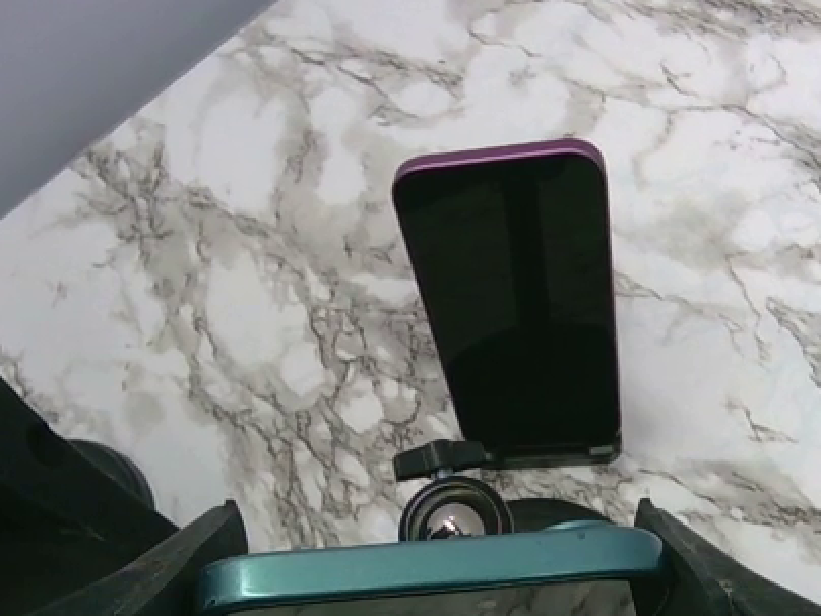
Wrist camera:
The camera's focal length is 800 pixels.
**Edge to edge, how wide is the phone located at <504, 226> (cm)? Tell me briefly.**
In reality, the phone located at <504, 226> is 6.9 centimeters wide.

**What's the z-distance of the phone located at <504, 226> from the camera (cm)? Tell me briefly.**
The phone located at <504, 226> lies at roughly 27.2 centimeters from the camera.

